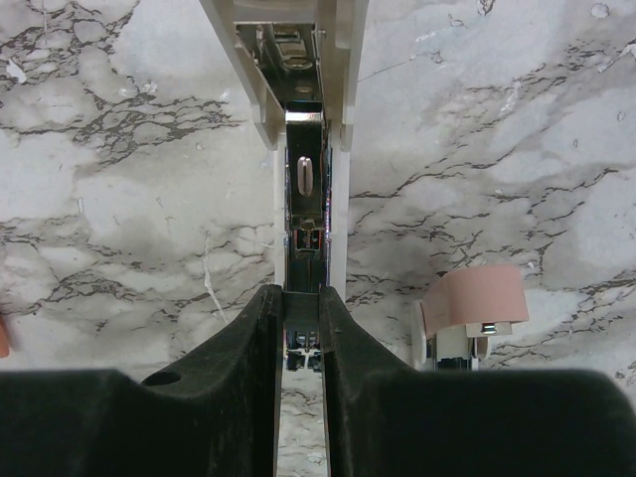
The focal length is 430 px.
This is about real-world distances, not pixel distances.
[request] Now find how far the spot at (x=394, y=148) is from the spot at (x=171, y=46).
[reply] Looks like 3.8 in.
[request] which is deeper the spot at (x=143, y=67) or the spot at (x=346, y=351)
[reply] I'd go with the spot at (x=143, y=67).
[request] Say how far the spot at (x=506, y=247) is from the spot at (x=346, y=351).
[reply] Roughly 4.7 in in a straight line.
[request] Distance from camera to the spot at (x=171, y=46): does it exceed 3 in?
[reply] Yep.
